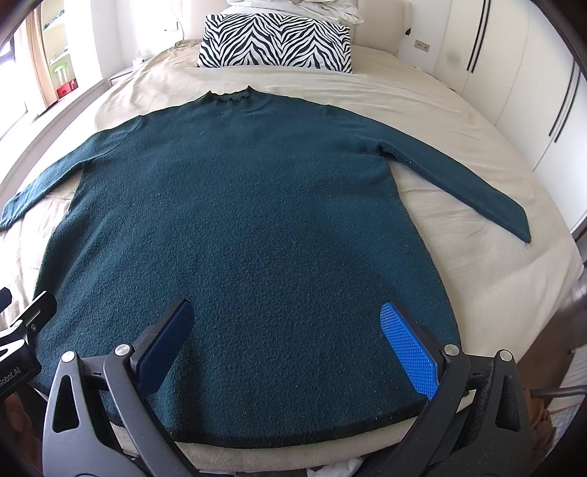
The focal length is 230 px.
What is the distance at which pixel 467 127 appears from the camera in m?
0.535

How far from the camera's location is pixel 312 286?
211mm

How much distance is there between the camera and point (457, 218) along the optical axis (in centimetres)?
28.0

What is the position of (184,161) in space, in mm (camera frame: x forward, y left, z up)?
(300, 153, 110)

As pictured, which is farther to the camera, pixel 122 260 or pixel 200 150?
pixel 200 150

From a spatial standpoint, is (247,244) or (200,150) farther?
(200,150)

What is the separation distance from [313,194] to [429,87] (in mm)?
1061

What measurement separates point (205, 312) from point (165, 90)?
26.21 inches

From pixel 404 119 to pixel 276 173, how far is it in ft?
1.342

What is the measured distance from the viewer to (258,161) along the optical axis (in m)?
0.308

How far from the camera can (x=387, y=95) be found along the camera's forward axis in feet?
1.823

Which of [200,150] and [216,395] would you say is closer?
[216,395]

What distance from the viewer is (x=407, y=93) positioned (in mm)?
613

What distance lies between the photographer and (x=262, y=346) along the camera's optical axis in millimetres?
176

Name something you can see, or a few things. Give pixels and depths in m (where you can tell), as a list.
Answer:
- sweater [249, 228]: 0.243 m
- zebra-print pillow [275, 40]

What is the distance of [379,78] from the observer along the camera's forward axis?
2.274ft

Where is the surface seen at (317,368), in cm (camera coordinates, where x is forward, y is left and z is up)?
(16.8, -2.5, -11.1)

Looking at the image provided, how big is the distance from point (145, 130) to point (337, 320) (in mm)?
455
